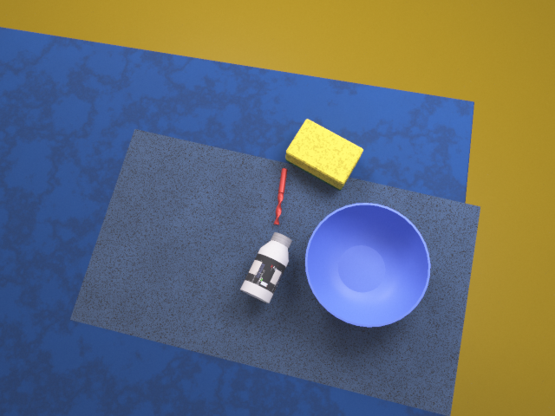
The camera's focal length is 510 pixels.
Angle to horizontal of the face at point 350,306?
~43°.
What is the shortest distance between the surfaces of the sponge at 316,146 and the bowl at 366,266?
~4.5 centimetres.
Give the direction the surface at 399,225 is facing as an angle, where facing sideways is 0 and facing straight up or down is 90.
~25°.
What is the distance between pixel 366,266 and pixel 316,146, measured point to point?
~20.2 centimetres.
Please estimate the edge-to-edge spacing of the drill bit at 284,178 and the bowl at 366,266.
~7.1 centimetres.
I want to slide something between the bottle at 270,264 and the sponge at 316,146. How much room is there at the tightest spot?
~11.4 centimetres.
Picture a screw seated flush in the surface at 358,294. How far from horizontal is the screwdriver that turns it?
~81°.
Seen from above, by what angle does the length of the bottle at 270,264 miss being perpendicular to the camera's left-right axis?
~27°.
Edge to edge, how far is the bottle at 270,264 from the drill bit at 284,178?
~2.0 centimetres.
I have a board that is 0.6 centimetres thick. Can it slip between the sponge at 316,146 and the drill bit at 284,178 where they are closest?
Yes.
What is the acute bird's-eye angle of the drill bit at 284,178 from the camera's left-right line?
~82°.
